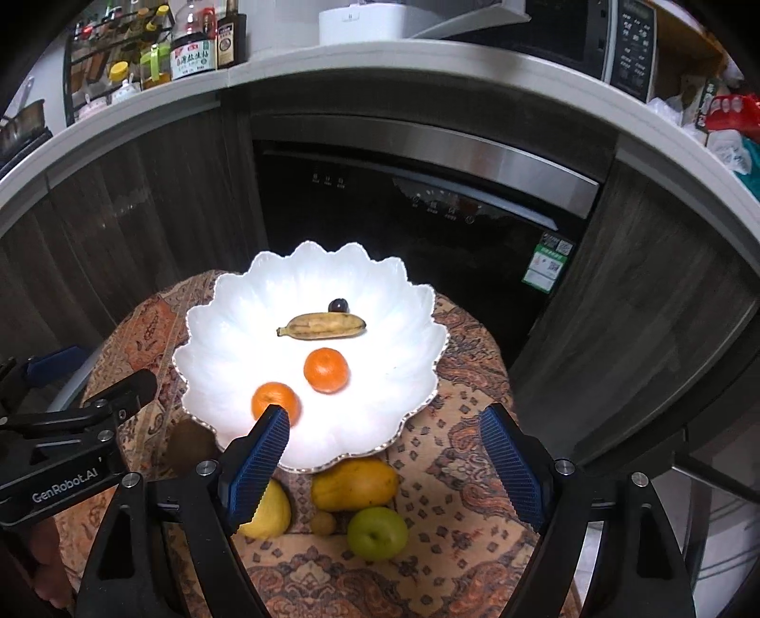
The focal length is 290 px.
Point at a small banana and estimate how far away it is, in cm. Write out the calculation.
Location: (323, 326)
Opposite edges: (276, 329), (365, 322)
Span in pixels = √((365 − 276)² + (329 − 322)²) = 89 px
Physical span ≈ 10.9 cm
Distance = focal length × physical span / span in pixels = 290 × 10.9 / 89 = 35.5 cm
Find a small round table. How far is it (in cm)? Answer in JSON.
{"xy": [475, 371], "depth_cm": 33.4}
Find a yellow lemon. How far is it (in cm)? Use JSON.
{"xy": [273, 513], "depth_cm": 18.7}
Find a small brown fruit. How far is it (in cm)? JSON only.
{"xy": [323, 523], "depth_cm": 20.4}
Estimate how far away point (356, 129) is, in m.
0.353
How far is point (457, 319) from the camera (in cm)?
39.0
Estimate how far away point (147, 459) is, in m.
0.225
